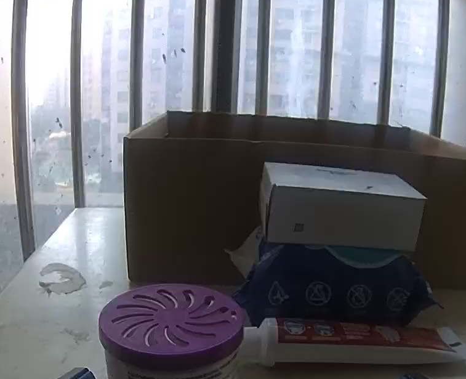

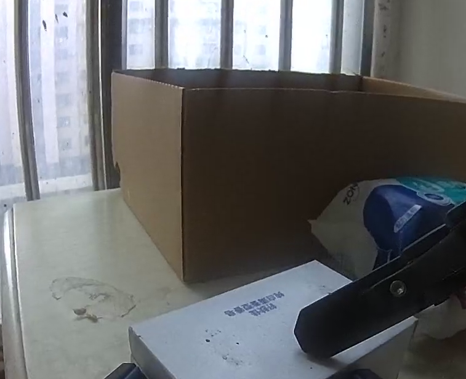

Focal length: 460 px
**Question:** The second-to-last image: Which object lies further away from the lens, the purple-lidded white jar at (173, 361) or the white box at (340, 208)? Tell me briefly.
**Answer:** The white box, by depth.

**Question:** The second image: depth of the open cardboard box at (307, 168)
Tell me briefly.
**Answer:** 25.8cm, roughly.

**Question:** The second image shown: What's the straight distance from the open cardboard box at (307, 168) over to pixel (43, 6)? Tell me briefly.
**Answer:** ~62.4cm

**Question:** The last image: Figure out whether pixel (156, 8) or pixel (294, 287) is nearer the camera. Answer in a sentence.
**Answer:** Pixel (294, 287) is in front.

